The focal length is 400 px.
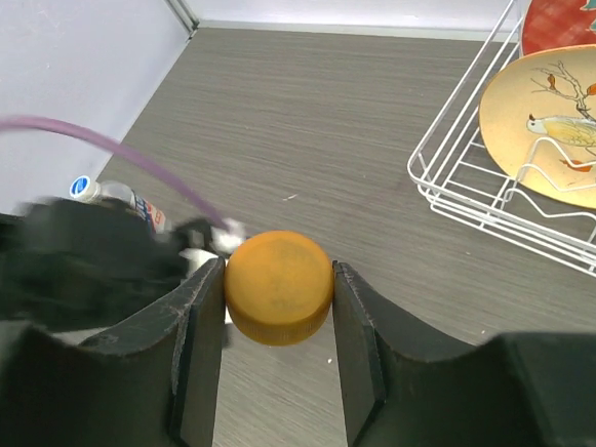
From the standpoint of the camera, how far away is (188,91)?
31.24 inches

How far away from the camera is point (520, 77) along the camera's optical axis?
369 mm

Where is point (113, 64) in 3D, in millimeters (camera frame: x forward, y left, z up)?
(811, 381, 329)

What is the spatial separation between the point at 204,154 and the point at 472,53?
1.485 ft

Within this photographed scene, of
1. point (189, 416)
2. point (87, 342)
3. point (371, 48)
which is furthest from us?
point (371, 48)

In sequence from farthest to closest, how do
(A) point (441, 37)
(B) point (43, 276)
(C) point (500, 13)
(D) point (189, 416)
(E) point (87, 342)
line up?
(A) point (441, 37), (C) point (500, 13), (B) point (43, 276), (D) point (189, 416), (E) point (87, 342)

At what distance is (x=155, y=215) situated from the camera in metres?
0.545

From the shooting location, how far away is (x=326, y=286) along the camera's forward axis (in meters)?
0.134

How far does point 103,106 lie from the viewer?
2.682ft

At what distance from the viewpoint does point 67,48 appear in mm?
729

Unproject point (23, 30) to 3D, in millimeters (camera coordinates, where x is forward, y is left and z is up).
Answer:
(664, 468, 329)

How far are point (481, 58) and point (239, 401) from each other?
57.6 centimetres

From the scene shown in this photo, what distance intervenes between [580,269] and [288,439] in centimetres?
36.6

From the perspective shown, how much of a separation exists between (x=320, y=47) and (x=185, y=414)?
2.375 feet

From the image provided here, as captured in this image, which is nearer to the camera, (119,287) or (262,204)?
(119,287)

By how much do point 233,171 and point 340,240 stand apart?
0.229m

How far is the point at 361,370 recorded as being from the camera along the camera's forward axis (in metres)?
0.099

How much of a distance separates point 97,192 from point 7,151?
368 mm

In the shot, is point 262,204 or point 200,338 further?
point 262,204

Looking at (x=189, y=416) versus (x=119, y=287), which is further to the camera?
(x=119, y=287)

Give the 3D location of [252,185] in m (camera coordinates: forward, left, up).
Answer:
(0.633, 0.071, 0.061)

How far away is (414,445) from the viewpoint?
0.064 m

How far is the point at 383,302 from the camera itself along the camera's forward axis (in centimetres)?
10.1
